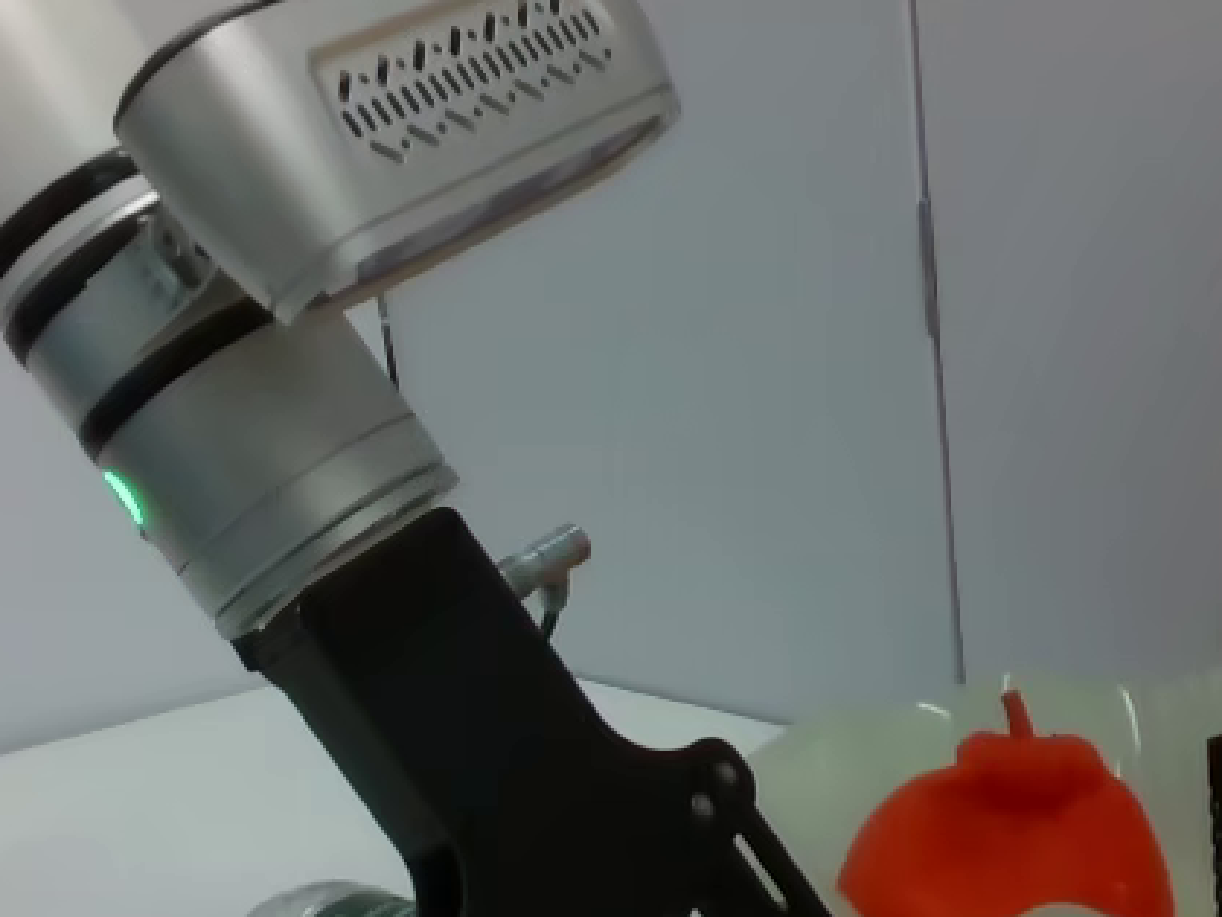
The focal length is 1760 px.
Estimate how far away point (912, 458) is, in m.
0.65
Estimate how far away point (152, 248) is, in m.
0.29
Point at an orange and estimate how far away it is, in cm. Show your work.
Pixel: (1005, 842)
Opposite edges: (859, 830), (1147, 816)
Size in pixels = √((1147 - 859)² + (830 - 816)²) = 288 px
Real size ≈ 7.2 cm
Depth = focal length · real size / size in pixels = 1760 · 7.2 / 288 = 44.0 cm
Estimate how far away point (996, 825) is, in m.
0.44
